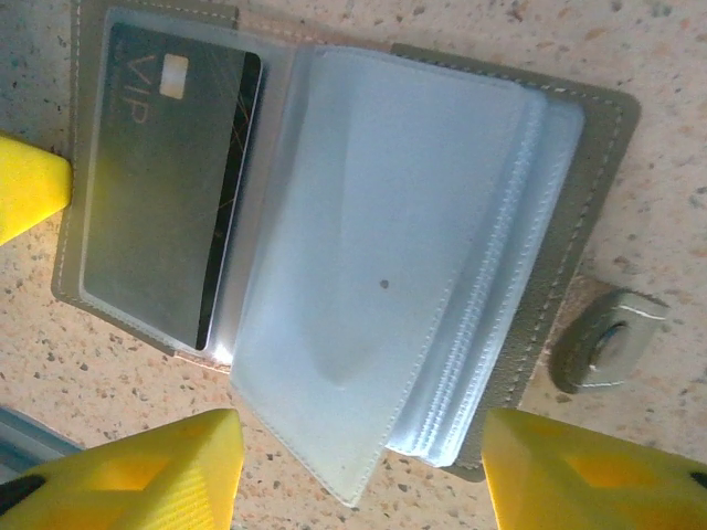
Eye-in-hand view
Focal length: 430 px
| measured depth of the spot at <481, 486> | 12.3 cm |
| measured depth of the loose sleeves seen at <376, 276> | 10.7 cm |
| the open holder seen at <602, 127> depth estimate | 9.9 cm |
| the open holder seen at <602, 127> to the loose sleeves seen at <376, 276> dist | 6.3 cm |
